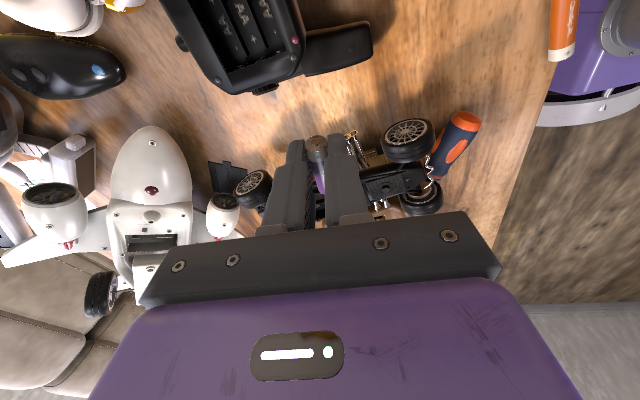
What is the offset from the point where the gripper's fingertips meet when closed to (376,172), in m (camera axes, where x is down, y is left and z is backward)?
(0.003, -0.055, -0.067)

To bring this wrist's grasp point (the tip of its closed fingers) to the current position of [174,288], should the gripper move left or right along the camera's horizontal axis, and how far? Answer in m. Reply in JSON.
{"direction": "left", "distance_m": 0.041}

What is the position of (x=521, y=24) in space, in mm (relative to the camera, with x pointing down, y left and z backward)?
(-136, -156, -174)

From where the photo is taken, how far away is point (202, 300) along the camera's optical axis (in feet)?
0.200

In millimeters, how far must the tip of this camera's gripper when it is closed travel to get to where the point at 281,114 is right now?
118

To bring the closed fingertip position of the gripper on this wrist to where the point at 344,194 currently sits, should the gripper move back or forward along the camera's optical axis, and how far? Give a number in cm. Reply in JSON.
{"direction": "back", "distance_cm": 5.7}

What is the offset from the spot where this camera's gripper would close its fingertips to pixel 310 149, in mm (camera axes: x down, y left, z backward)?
(-1, 5, 16)

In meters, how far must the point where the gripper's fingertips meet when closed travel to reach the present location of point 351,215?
0.078

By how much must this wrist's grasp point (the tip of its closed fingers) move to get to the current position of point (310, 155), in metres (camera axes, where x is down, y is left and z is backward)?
(0.003, 0.006, 0.013)

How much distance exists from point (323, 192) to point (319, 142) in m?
0.046

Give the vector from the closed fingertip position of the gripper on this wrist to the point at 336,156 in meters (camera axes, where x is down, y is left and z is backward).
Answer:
(0.007, -0.009, 0.033)

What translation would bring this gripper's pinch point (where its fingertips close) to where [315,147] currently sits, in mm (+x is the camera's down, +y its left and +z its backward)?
(-2, 2, 16)

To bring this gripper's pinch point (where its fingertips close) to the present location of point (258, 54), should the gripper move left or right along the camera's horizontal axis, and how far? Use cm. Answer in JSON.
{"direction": "left", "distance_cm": 4.7}

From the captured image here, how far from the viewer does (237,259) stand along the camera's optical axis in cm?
6.6

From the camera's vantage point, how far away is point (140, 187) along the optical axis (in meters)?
0.237

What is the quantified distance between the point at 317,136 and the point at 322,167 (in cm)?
2.0

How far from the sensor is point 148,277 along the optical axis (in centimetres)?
29.8

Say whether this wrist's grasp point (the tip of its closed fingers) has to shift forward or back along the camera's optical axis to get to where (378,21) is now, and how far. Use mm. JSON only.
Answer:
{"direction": "forward", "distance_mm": 29}

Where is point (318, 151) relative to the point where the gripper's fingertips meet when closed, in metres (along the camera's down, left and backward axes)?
(0.001, 0.001, 0.017)
